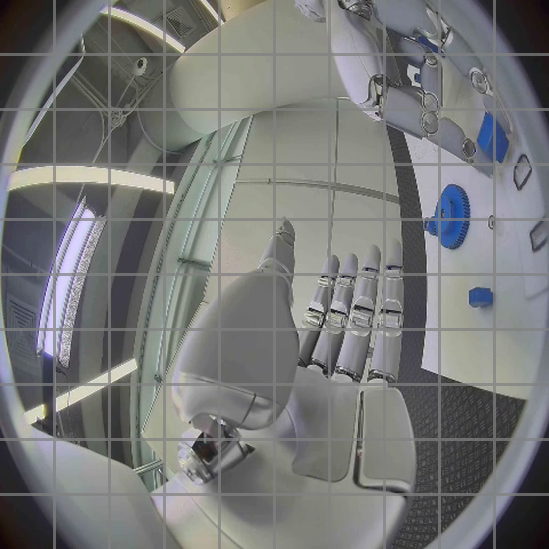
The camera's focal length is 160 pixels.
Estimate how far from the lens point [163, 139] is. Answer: Approximately 1.49 metres.
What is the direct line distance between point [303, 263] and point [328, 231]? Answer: Just about 0.25 metres.
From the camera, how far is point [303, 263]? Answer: It's roughly 1.04 metres from the lens.
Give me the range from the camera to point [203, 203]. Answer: Close to 1.81 metres.
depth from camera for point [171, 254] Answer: The camera is 1.61 metres from point [171, 254].
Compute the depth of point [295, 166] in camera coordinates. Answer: Its depth is about 1.22 metres.
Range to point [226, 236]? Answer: Roughly 1.32 metres.
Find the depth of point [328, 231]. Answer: It's 1.02 metres away.
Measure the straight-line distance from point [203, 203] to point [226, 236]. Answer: Estimated: 0.85 metres.
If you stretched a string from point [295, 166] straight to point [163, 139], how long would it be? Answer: My estimate is 1.89 metres.
